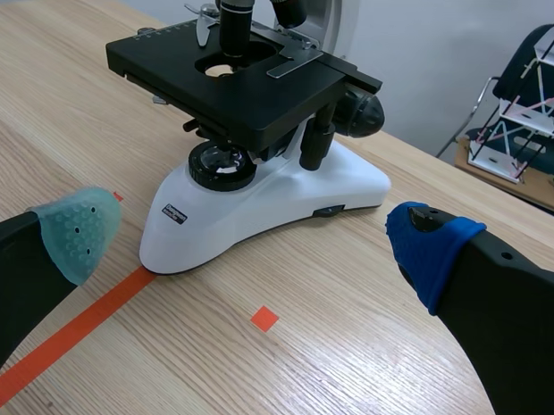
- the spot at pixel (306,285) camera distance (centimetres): 35.8
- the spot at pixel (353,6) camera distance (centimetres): 30.1
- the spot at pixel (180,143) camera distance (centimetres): 47.4
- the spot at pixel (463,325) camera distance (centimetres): 8.7
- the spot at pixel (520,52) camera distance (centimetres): 96.1
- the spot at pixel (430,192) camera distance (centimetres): 49.3
